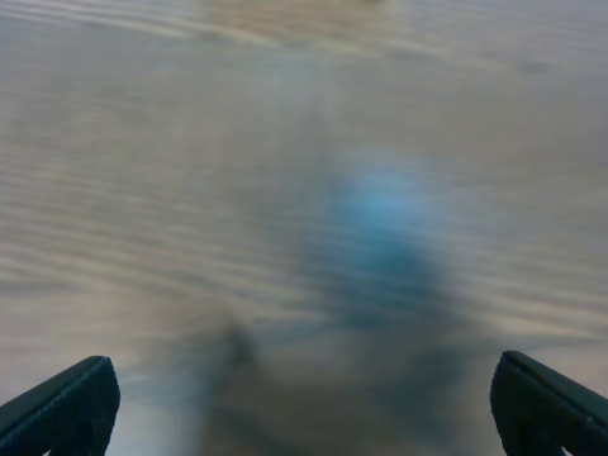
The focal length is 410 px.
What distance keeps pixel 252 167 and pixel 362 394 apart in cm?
12.8

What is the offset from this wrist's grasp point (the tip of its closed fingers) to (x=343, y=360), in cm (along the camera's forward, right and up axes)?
(8.5, 2.0, -2.4)

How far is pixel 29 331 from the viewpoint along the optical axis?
0.585 ft

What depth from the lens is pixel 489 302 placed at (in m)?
0.196

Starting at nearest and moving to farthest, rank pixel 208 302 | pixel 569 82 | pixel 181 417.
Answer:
1. pixel 181 417
2. pixel 208 302
3. pixel 569 82

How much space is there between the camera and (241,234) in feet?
0.676

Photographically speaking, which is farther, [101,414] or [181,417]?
[181,417]

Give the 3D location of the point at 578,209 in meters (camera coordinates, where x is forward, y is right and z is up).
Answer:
(0.224, 0.149, 0.010)

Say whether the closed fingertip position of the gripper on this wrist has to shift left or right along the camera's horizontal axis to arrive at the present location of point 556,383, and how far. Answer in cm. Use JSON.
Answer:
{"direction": "right", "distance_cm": 4.8}

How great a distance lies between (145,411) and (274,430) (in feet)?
0.175

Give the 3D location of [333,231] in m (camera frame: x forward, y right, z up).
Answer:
(0.210, 0.015, -0.002)

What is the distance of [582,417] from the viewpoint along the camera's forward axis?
6.4 centimetres

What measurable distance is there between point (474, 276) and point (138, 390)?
16.2cm

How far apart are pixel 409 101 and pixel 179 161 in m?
0.144

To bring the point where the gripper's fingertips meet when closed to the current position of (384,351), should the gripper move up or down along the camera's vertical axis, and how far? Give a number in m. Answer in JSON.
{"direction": "down", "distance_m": 0.021}

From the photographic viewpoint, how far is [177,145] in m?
0.231

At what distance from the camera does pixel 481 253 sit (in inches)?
8.19

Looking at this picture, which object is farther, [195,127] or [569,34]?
[569,34]

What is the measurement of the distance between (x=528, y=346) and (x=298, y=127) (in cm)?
16.4

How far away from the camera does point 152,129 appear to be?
0.235m

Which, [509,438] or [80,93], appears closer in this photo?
[509,438]

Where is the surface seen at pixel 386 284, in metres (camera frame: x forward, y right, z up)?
(0.198, 0.040, -0.027)

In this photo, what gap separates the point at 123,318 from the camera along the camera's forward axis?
18.3 cm

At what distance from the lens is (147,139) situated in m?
0.232

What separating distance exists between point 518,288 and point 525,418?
13.8 cm

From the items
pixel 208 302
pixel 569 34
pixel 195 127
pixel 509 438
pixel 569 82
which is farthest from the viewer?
pixel 569 34

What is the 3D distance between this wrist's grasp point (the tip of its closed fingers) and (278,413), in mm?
85
